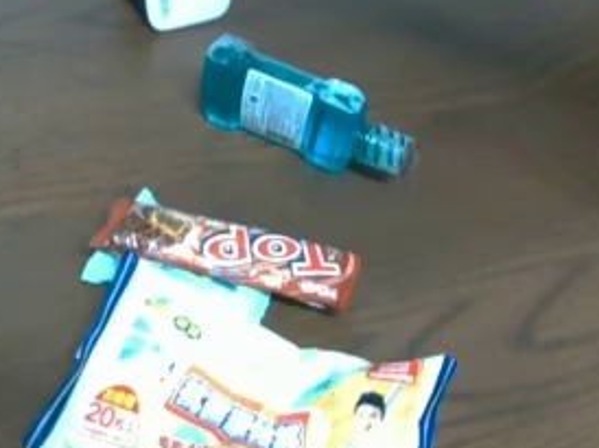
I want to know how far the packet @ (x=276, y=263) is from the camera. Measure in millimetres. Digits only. 476
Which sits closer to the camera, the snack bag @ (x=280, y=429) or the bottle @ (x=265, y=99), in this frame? snack bag
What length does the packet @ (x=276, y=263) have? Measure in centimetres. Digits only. 17.9
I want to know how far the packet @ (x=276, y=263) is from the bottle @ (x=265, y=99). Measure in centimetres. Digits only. 15.9
